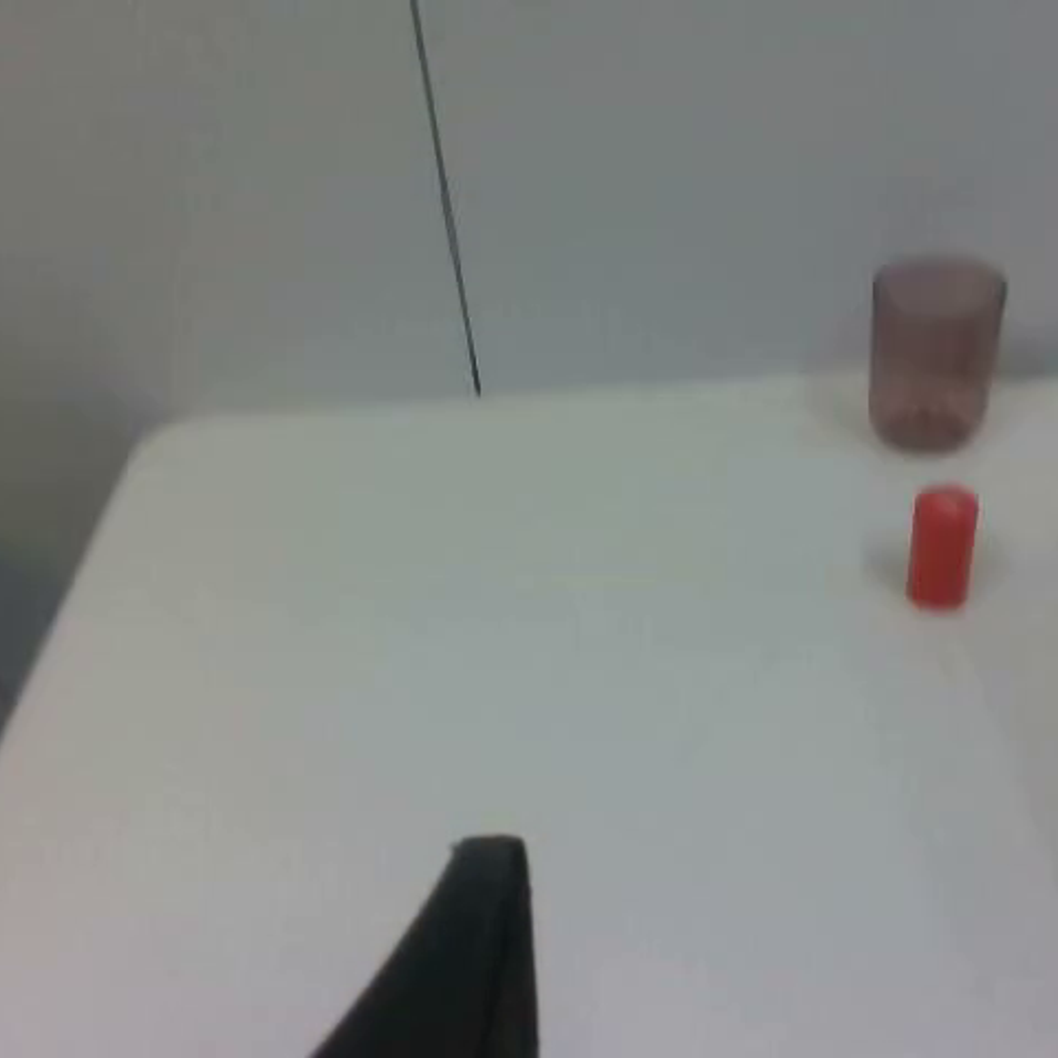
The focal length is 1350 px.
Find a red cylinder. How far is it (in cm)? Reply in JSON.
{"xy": [942, 547], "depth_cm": 65.0}
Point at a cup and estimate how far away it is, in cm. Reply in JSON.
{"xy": [937, 353], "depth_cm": 73.9}
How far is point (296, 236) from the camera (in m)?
0.803
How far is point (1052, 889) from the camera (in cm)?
53.5
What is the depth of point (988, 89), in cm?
75.0
